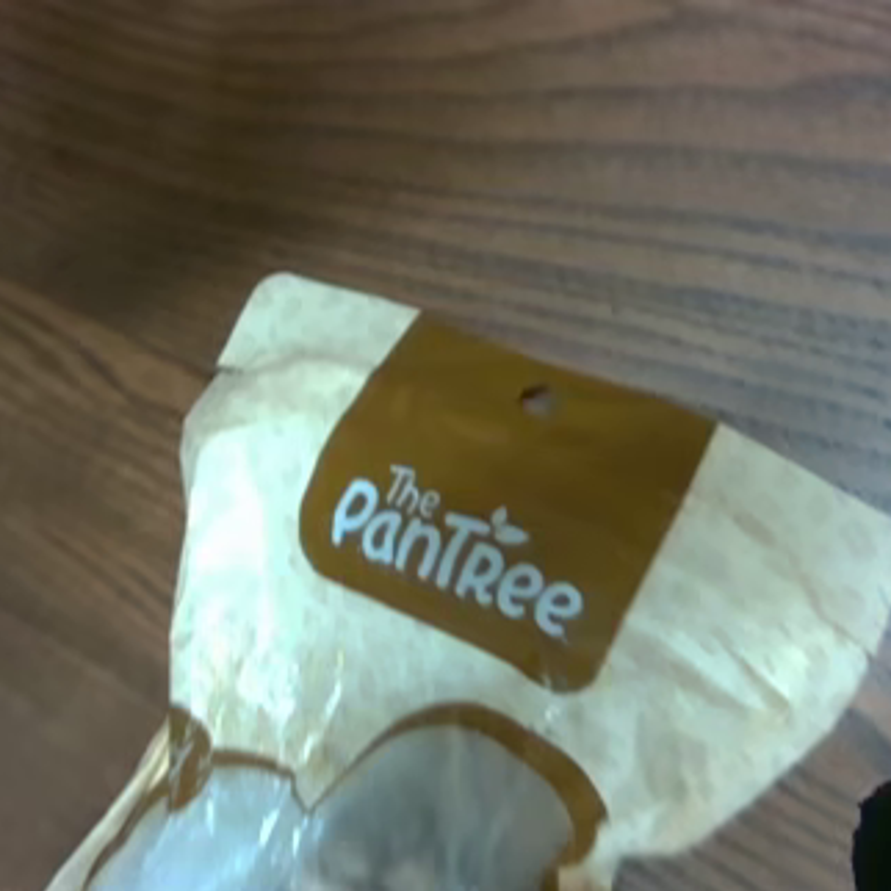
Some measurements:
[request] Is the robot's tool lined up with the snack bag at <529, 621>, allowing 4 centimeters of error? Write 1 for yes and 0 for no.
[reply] 1
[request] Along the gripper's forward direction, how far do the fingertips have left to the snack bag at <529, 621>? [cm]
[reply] 6.9 centimeters
